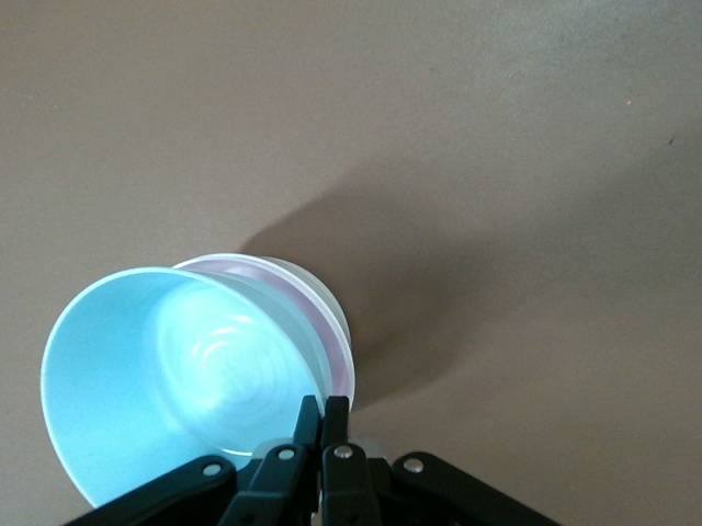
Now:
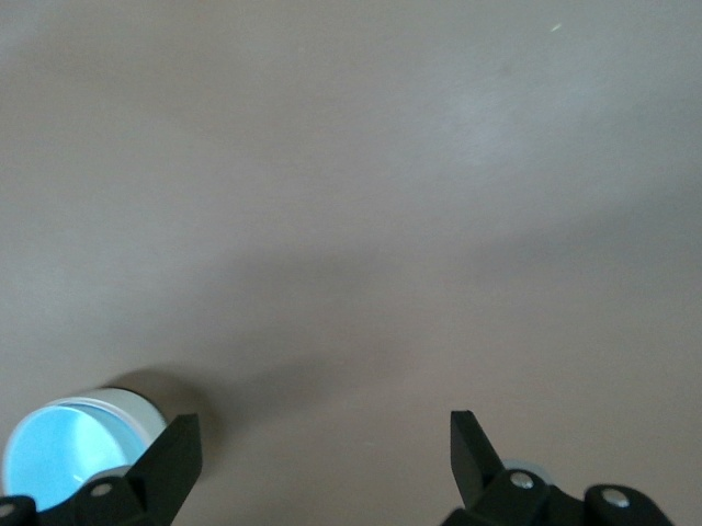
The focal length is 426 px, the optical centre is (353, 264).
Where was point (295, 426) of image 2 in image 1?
[561, 256]
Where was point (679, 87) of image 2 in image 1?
out of view
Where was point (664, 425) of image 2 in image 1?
out of view
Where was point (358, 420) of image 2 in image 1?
[686, 214]
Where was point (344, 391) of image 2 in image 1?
[650, 163]
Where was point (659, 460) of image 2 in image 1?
out of view
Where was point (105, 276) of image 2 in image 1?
[192, 82]
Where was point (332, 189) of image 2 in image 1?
out of view
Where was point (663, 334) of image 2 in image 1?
out of view
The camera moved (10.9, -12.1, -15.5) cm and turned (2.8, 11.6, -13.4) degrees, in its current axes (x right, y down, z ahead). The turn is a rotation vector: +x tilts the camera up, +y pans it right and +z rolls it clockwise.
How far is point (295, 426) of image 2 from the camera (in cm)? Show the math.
In image 1: (561, 256)
Lens distortion: small
With the camera's turn undone = (561, 256) rotated by (-2.8, -11.6, 13.4) degrees = (458, 312)
Parallax in x = 458 - 295 = 163 px
Pixels from centre = 458 - 353 = 105 px
Depth = (focal length * move right - pixels from centre * move ahead) / parallax = (426 * 10.9 - 105 * (-15.5)) / 163 = (4643.4 - (-1627.5)) / 163 = 6270.9 / 163 = 38.5 cm
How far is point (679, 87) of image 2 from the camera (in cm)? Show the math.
In image 1: out of view, so can't triangulate
Depth ≈ 32.7 cm
